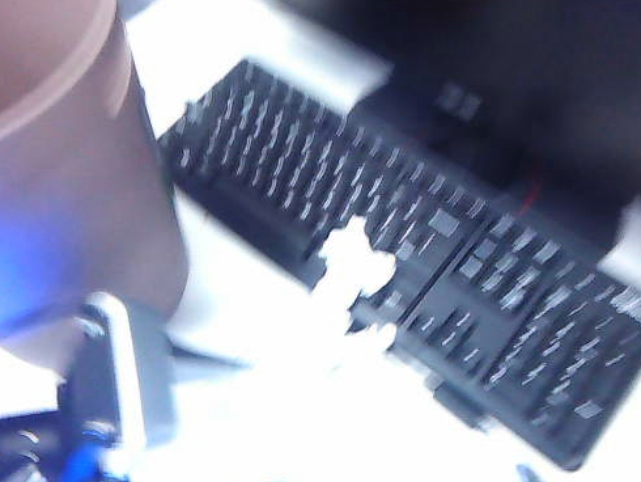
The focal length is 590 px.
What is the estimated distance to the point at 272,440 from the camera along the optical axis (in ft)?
1.425

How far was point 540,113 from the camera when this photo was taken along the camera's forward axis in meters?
0.367

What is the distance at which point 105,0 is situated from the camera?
11.68 inches

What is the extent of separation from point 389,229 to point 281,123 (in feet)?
0.490

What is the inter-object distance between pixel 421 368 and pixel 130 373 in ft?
0.836

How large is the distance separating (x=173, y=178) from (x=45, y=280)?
215 mm

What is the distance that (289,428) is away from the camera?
0.438 meters

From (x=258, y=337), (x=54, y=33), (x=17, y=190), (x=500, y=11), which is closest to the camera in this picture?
(x=17, y=190)

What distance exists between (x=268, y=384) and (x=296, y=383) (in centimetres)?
2.1

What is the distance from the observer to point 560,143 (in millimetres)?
374

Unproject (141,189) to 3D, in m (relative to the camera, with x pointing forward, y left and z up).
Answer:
(0.373, 0.111, 0.032)

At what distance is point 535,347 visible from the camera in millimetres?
434

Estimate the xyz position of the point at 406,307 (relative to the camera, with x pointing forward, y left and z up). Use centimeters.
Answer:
(45.9, -6.6, -5.1)

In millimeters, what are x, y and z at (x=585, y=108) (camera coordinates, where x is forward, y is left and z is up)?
(343, -153, 77)

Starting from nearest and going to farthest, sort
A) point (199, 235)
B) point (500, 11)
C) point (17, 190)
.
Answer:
1. point (17, 190)
2. point (500, 11)
3. point (199, 235)

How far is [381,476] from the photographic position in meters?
0.418

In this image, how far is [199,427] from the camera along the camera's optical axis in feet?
1.448

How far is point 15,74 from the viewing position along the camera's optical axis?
1.458 feet

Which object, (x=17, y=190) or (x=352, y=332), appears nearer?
(x=17, y=190)

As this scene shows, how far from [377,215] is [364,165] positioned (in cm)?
5.1

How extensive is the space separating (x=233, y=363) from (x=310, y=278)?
0.136 meters

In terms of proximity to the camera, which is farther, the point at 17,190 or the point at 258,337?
the point at 258,337
